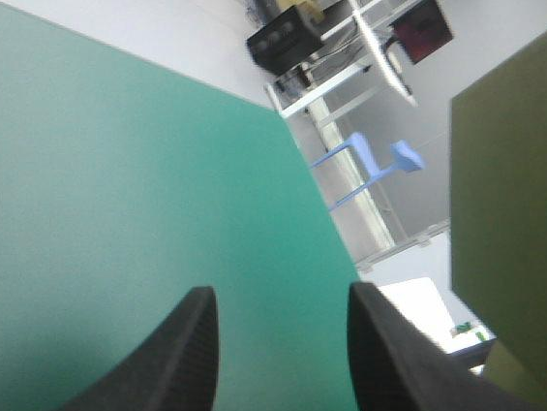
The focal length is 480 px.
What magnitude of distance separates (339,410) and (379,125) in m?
4.871

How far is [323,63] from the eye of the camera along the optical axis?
507.6 centimetres

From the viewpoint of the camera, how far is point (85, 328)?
1.084 ft

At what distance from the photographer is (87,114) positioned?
0.439 meters

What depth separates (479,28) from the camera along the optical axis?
477.4cm

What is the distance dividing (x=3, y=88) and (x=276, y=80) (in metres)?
4.120

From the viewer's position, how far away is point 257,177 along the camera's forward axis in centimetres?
69.3

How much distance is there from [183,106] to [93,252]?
0.292 meters

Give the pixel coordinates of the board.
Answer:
(524,225)

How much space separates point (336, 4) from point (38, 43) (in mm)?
5356

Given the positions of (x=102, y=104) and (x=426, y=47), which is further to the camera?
(x=426, y=47)

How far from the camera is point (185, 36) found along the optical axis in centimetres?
281.9

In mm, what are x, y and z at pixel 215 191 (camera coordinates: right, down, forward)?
(-69, -17, 570)

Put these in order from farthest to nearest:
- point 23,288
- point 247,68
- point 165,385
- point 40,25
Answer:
point 247,68
point 40,25
point 23,288
point 165,385

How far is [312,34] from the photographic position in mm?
4024

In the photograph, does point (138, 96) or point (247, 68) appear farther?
point (247, 68)

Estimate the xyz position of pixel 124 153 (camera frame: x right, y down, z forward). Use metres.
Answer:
(-0.142, -0.050, 0.457)

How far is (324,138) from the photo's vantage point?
513.8 cm
